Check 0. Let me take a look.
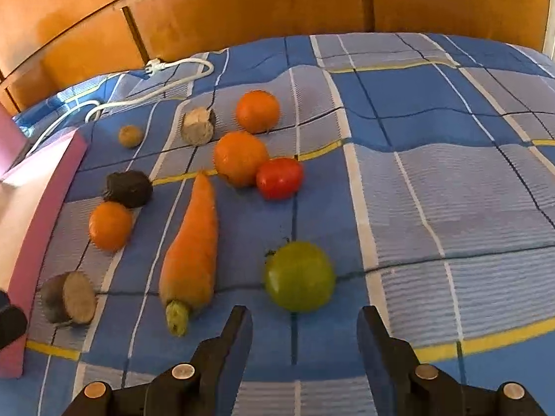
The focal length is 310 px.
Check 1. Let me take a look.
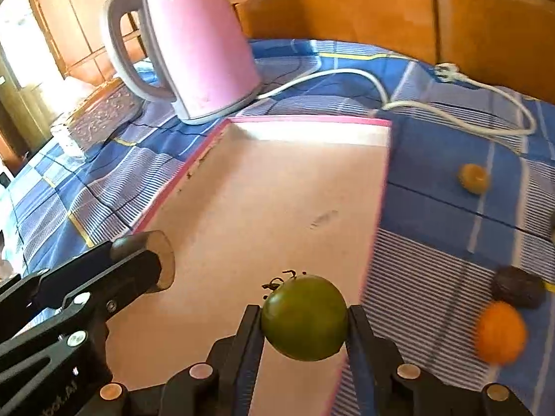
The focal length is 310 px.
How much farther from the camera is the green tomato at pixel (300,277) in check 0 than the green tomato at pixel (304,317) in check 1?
2.6 cm
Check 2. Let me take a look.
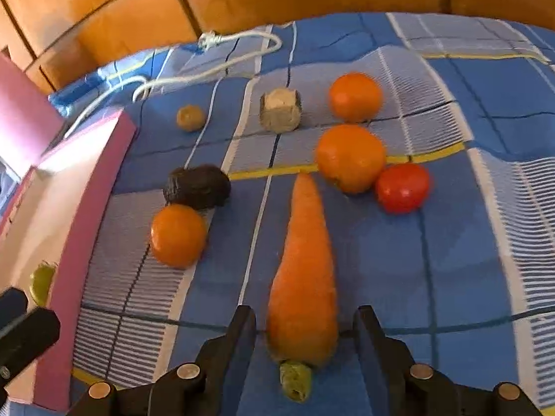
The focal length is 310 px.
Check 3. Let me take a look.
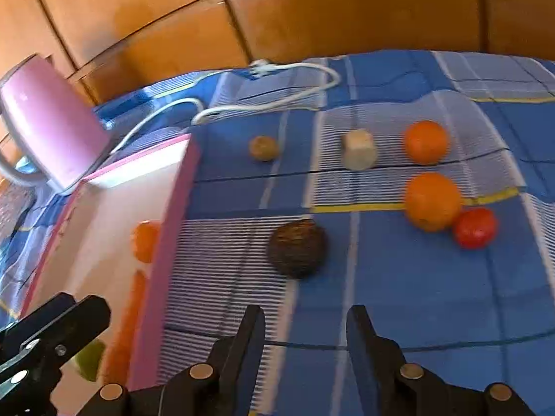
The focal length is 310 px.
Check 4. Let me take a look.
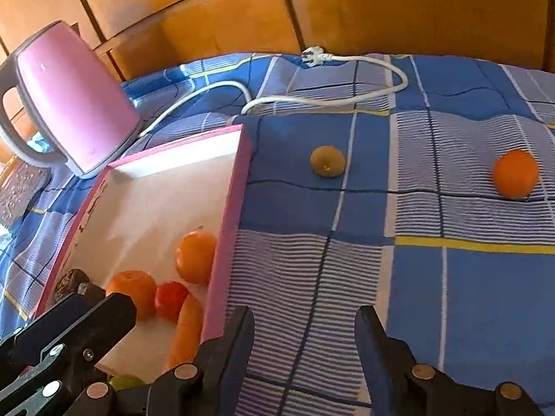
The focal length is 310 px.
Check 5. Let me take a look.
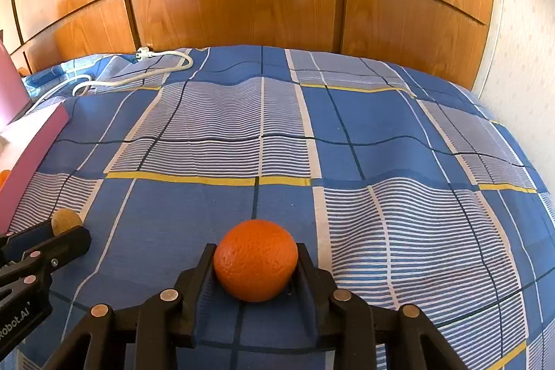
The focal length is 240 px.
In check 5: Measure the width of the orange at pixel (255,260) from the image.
Roughly 3.5 cm
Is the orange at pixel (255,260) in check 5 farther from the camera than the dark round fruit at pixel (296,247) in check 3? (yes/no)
No
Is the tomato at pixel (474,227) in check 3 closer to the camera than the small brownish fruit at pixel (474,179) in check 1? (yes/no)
Yes
